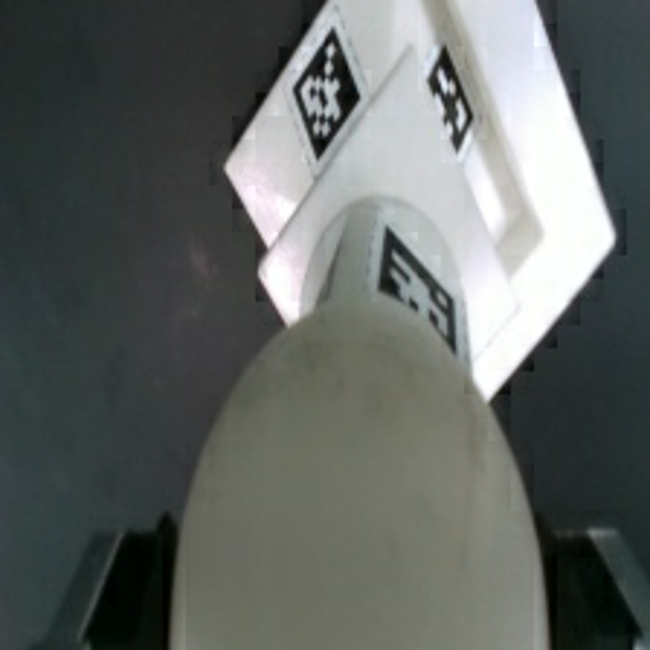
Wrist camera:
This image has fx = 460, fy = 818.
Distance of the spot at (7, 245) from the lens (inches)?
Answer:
7.9 inches.
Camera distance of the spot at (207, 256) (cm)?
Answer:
20.5 centimetres.
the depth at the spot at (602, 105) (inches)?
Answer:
7.6 inches.
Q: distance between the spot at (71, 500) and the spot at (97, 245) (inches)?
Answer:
3.2 inches.
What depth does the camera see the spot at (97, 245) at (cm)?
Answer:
20.2 centimetres.
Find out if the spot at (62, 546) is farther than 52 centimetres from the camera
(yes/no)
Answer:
No.
